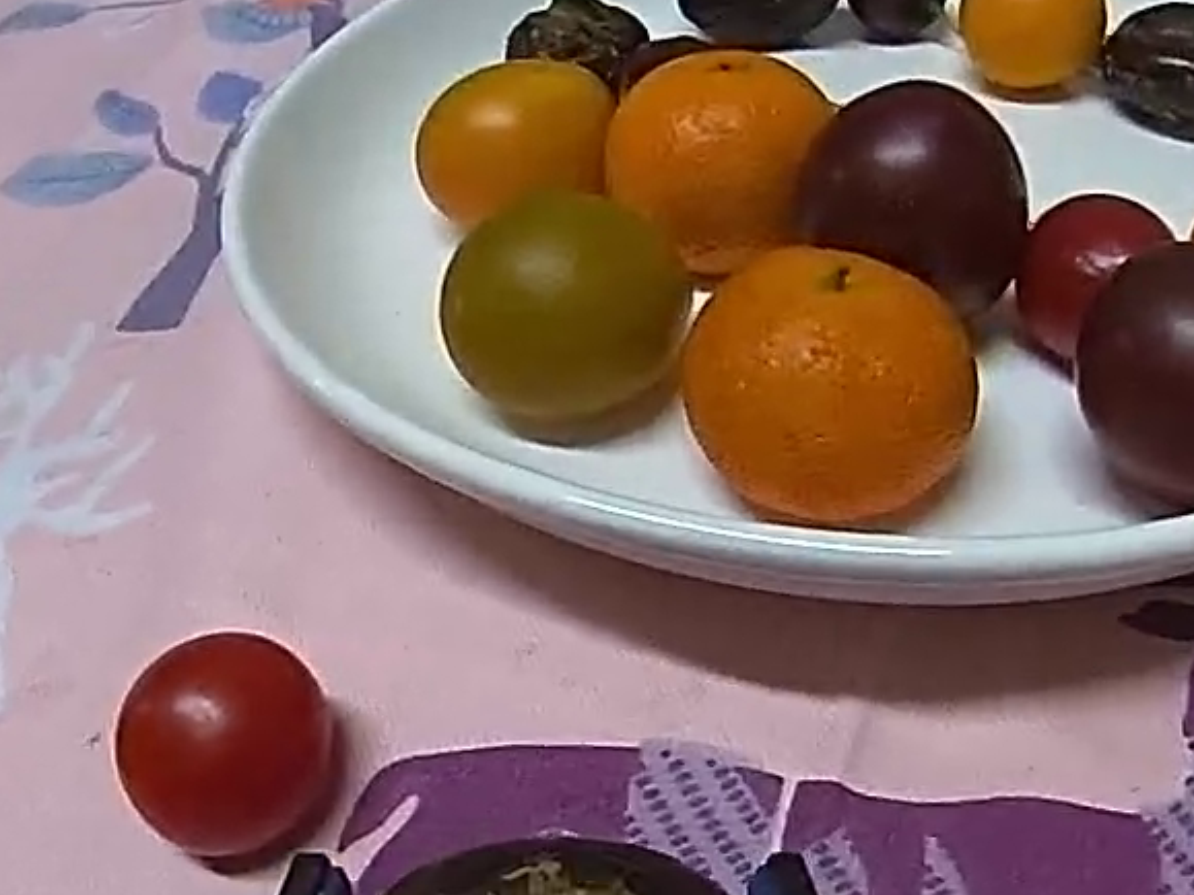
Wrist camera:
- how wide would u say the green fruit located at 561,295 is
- 0.039 meters
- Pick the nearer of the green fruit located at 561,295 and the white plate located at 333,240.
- the green fruit
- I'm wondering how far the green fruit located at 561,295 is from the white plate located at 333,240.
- 0.074 meters
